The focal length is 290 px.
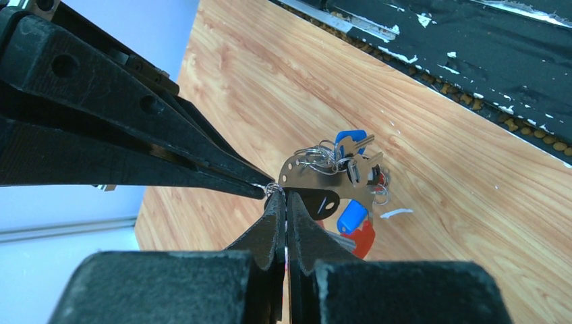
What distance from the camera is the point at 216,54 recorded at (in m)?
0.523

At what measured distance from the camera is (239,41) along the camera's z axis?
47.2 centimetres

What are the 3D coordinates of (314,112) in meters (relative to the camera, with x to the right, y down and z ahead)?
(0.028, -0.063, 0.354)

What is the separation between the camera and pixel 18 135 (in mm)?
89

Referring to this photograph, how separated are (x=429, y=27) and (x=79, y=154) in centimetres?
28.1

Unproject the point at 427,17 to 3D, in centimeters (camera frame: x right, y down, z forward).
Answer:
(12.3, -13.2, 26.1)

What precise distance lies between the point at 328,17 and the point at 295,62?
66 millimetres

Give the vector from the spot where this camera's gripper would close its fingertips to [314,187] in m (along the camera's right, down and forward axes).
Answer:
(0.016, -0.003, 0.034)

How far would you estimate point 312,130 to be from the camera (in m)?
0.356

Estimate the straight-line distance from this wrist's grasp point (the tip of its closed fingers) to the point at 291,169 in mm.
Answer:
34

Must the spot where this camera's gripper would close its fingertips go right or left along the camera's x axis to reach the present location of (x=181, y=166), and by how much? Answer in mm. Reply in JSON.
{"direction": "left", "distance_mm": 51}

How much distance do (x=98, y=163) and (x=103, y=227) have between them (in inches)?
34.27

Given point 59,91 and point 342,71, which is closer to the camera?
point 59,91

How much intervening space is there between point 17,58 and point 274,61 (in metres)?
0.346

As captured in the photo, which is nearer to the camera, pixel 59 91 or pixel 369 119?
pixel 59 91

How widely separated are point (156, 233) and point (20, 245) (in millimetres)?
329

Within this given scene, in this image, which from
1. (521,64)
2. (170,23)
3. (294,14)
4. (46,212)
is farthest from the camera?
(46,212)

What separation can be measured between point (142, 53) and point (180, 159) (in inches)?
24.32

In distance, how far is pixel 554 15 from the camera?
19.8 cm

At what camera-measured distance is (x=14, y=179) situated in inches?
3.69

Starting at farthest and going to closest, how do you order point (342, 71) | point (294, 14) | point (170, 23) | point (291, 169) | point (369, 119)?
1. point (170, 23)
2. point (294, 14)
3. point (342, 71)
4. point (369, 119)
5. point (291, 169)

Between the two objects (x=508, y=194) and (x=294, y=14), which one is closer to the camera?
(x=508, y=194)

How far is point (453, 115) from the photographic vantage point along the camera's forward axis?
0.245m

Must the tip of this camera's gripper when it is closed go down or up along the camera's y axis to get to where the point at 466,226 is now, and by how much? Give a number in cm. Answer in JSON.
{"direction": "down", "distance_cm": 3.3}

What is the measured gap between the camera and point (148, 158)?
0.420ft

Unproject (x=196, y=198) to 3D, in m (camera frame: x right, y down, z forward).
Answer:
(-0.185, 0.065, 0.569)

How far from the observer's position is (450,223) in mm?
245
